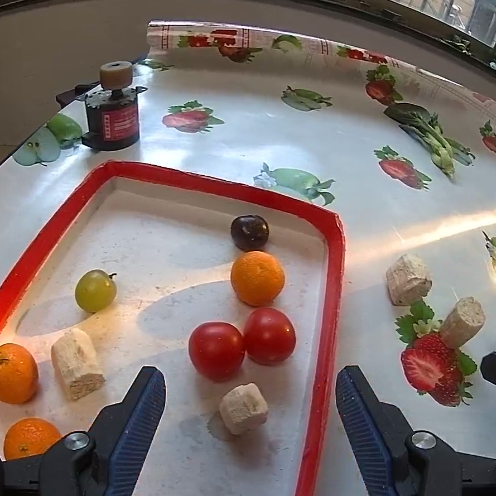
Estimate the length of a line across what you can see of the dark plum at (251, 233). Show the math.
Real size ≈ 2.8 cm
Edge pixels: (230, 233), (269, 233)
Apparent size = 269 - 230 = 39 px
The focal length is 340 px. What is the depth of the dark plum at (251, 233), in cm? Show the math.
Depth = focal length · real size / apparent size = 340 · 2.8 / 39 = 24.4 cm
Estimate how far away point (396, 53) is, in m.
0.997
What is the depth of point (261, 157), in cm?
34.6
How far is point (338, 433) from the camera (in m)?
0.187
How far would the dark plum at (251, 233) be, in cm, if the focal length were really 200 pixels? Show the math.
Depth = focal length · real size / apparent size = 200 · 2.8 / 39 = 14.4 cm
